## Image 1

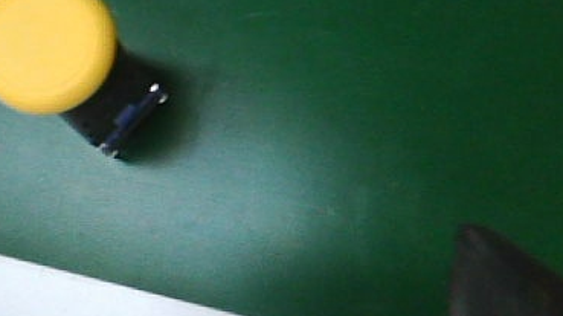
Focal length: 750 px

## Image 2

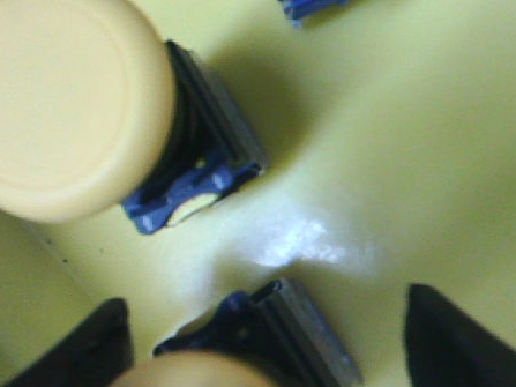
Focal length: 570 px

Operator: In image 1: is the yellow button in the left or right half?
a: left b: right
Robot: a
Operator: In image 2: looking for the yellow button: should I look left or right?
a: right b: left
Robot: b
